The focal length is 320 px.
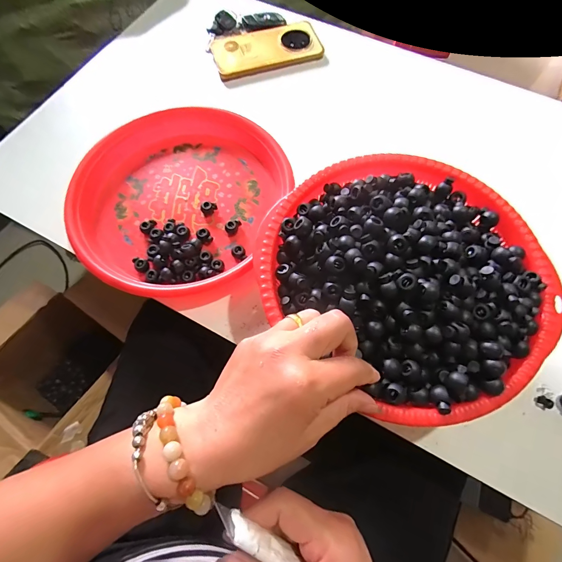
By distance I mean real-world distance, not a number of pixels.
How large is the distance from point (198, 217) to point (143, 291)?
0.109m

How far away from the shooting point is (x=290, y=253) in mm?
277

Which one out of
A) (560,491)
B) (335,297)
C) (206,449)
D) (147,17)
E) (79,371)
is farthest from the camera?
(79,371)

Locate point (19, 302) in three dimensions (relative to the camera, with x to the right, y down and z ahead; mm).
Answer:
(-484, 39, 600)

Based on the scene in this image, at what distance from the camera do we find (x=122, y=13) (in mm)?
522

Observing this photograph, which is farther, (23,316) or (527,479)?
(23,316)

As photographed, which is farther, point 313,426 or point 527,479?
point 527,479

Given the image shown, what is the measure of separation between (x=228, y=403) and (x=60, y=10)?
612 mm

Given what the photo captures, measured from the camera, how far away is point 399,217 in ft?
0.849

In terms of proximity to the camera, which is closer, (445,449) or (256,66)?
(445,449)

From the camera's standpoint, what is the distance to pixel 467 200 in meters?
0.303

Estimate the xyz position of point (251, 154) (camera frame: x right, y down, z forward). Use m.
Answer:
(-0.036, -0.159, 0.406)

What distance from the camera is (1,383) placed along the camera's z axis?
604 mm

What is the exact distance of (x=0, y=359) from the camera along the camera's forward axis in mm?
578

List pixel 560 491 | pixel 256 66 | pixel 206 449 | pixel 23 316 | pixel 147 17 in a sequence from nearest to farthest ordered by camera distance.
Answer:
pixel 206 449 → pixel 560 491 → pixel 256 66 → pixel 147 17 → pixel 23 316

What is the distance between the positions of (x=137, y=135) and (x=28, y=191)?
0.735 ft

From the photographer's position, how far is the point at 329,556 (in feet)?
0.582

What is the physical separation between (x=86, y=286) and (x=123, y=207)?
0.977 ft

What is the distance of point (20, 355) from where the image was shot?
1.999 ft

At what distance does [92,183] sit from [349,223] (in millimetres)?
303

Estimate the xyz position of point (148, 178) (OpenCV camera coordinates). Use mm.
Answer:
(-165, -127, 404)

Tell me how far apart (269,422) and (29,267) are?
1020 mm

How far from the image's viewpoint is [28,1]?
473 mm
